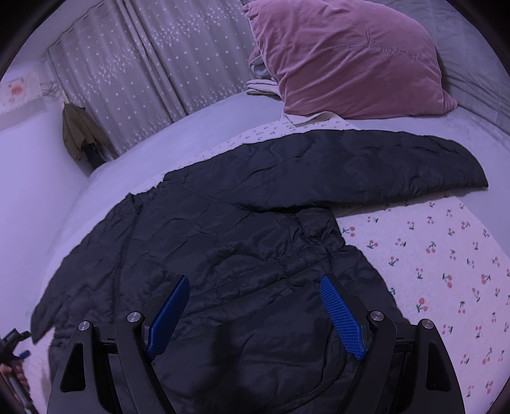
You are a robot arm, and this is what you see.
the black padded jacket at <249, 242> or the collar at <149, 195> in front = The black padded jacket
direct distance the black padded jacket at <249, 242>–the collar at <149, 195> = 0.32m
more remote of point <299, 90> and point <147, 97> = Point <147, 97>
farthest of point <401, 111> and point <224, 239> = Point <401, 111>
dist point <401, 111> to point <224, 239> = 0.50m
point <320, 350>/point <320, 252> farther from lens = Point <320, 252>
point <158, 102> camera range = 1.77m
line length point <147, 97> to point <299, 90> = 2.17m
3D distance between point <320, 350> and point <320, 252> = 0.10m
